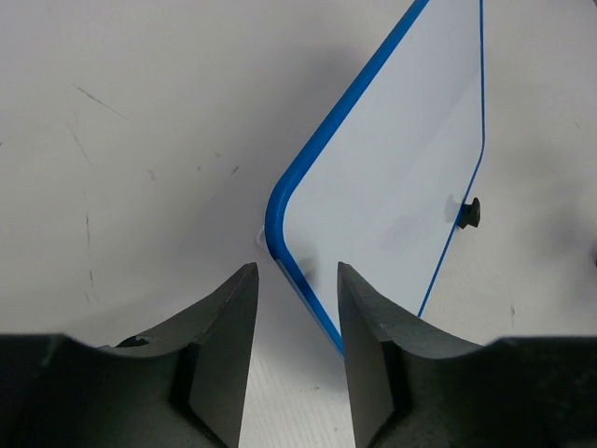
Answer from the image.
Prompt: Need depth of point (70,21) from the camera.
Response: 28.4 cm

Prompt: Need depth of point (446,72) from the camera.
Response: 24.2 cm

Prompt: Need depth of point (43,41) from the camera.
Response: 27.1 cm

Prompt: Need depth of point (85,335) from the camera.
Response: 22.9 cm

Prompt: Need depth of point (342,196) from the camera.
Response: 16.6 cm

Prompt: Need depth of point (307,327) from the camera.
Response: 28.4 cm

